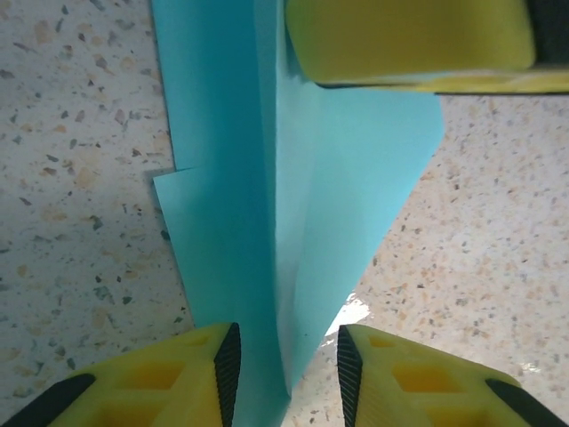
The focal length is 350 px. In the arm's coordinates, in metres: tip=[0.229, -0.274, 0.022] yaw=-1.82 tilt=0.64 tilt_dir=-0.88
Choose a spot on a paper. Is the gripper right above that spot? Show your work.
Paper: pixel (334, 166)
Where the gripper would land: (274, 328)
Error right in the picture ≈ 0.021 m
Error up in the picture ≈ 0.050 m
Picture right, in the arm's axes = (cos(yaw), sin(yaw)) = (cos(-1.82), sin(-1.82)) = (-0.247, -0.969)
Picture up, in the arm's axes = (-sin(yaw), cos(yaw)) = (0.969, -0.247)
Move = error right · picture right + error up · picture up = 0.021 · (-0.247, -0.969) + 0.050 · (0.969, -0.247) = (0.043, -0.033) m
Target = tip + move = (0.229, -0.274) + (0.043, -0.033) = (0.272, -0.307) m
Distance to move = √(0.043² + (-0.033)²) = 0.054 m
Lined up (within 0.02 m)? 0.054 ≥ 0.02, so no
